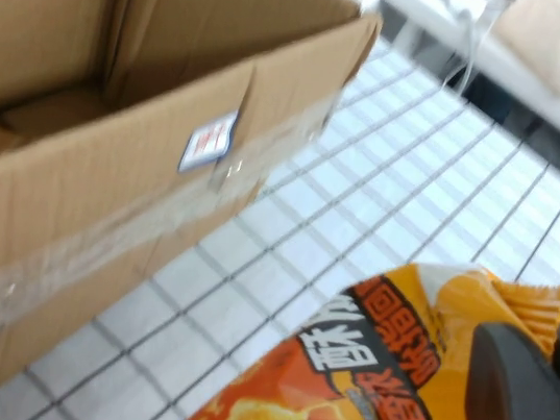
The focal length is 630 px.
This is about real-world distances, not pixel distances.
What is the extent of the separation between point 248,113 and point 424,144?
0.414 metres

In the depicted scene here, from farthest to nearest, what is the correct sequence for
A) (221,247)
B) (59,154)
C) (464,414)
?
(221,247), (59,154), (464,414)

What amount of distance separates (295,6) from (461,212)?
11.95 inches

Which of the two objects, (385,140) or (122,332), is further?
(385,140)

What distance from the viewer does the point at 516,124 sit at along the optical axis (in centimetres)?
101.4

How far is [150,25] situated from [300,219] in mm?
185

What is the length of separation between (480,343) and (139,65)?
40.0 centimetres

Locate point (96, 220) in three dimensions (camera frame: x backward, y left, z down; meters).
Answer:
(-0.240, 0.070, 0.004)

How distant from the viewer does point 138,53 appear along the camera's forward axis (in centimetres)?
45.5

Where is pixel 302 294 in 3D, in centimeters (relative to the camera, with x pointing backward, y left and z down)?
(-44.9, -1.6, 6.0)

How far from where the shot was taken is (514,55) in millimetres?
990

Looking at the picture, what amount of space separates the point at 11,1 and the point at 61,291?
196 mm

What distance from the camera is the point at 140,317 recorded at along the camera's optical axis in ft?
1.249

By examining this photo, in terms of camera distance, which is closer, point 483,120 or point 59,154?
point 59,154

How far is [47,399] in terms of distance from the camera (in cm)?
32.4

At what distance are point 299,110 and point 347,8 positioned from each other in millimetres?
74

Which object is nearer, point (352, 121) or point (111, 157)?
point (111, 157)

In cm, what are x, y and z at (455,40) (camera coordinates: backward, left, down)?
(-101.1, -27.9, -27.1)

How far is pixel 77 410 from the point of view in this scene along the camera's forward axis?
32.7 centimetres

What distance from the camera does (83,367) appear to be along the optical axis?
344 mm

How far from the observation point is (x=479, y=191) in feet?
2.133

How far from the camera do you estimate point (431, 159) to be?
654 millimetres

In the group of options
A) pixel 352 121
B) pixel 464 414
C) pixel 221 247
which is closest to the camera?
pixel 464 414
